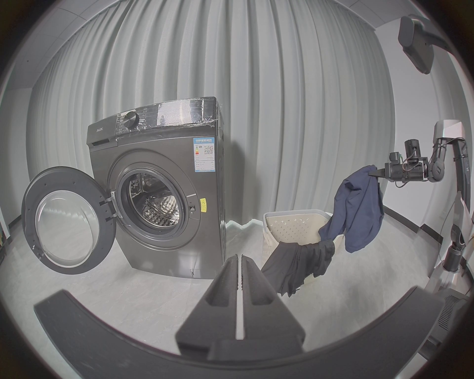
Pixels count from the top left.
How long does the blue-and-white label near (205, 156) measure from end to end, in inches? Digits only. 4.4
How wide is the blue-and-white label near (205, 156) where the fingers would close on it, in inches? Digits only. 2.7
